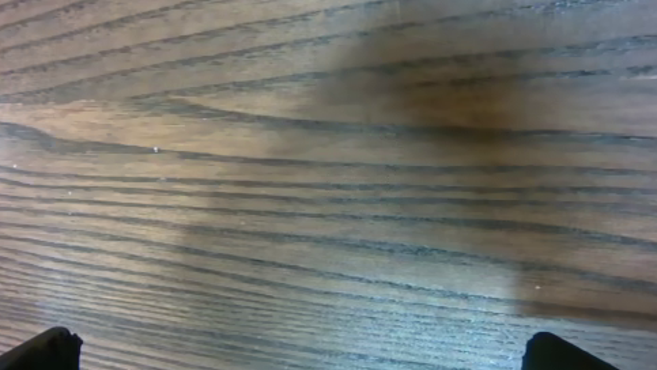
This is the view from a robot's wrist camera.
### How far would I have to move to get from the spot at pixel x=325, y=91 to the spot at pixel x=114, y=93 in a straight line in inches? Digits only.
2.5

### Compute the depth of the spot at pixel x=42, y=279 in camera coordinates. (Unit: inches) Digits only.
6.1

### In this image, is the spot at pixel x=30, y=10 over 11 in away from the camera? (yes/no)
no

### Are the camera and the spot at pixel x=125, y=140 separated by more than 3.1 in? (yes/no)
yes

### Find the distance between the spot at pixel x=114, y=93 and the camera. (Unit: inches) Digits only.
5.0

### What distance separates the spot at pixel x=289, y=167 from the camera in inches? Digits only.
4.6

